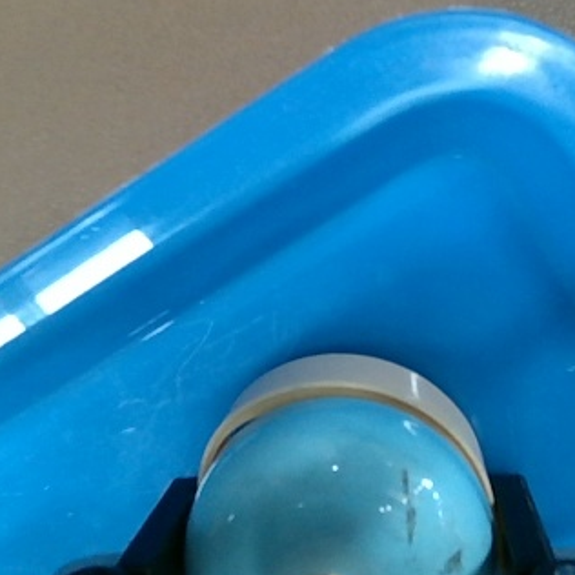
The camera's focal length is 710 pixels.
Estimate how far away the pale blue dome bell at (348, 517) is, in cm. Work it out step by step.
Real span ≈ 5.5 cm
Endpoints: (190, 517), (494, 517)
Span in the image = 494 - 190 = 304 px
Depth = focal length × real span / span in the image = 710 × 5.5 / 304 = 12.8 cm
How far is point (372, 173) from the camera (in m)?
0.133
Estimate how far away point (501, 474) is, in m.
0.155
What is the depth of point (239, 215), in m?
0.120
